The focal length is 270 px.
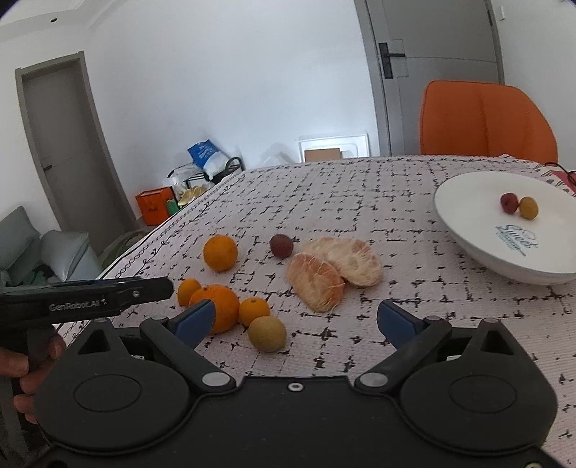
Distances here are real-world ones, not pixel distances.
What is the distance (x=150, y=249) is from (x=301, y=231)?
225 millimetres

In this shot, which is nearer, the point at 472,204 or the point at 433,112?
the point at 472,204

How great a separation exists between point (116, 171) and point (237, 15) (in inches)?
72.10

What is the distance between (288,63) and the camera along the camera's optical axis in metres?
1.471

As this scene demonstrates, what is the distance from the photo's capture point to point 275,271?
0.259 m

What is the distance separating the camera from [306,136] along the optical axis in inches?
67.63

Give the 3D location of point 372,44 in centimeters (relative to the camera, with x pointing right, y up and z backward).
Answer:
(45.4, 113.8, -124.2)

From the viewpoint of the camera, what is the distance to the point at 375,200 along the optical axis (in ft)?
1.100

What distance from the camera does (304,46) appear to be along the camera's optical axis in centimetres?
138.0

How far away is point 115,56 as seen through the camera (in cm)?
166.2

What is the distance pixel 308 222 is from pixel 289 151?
1.601 m

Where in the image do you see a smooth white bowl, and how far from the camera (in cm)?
(468, 248), 18.4 cm

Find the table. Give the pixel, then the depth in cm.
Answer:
(359, 188), 37.9 cm

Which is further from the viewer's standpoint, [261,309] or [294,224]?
[294,224]

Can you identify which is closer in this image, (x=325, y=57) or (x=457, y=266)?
(x=457, y=266)

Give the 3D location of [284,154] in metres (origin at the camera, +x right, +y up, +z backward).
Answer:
(-0.077, 0.581, -1.834)

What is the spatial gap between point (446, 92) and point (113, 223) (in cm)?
282.0

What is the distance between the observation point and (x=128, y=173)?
230.9cm

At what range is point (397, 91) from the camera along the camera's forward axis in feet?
4.455
